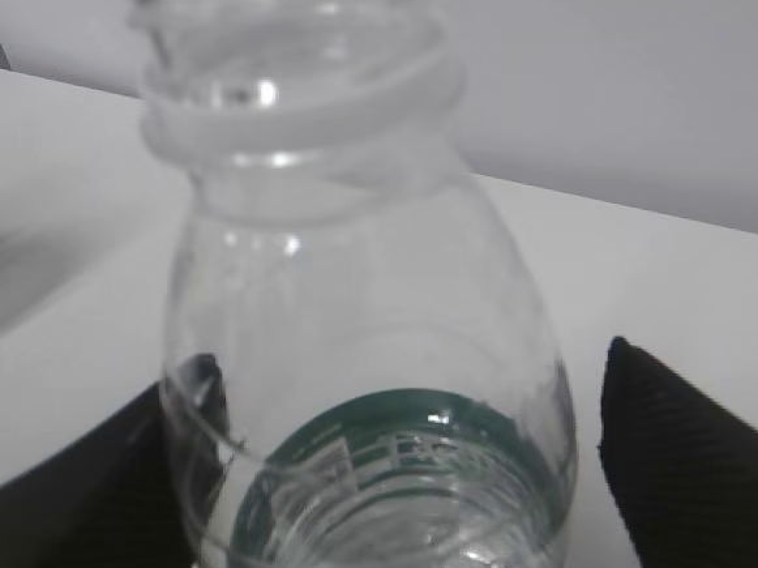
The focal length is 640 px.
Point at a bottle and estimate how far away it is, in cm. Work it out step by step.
Position in the image: (393, 311)
Endpoints: (171, 289), (517, 254)
Size in pixels = sqrt((517 - 171)**2 + (289 - 254)**2) = 348 px
Real size ~ 17.1 cm
Distance = focal length * real size / size in pixels = 640 * 17.1 / 348 = 31.4 cm
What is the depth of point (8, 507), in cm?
7.1
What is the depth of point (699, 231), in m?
0.299
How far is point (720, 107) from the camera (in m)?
0.306
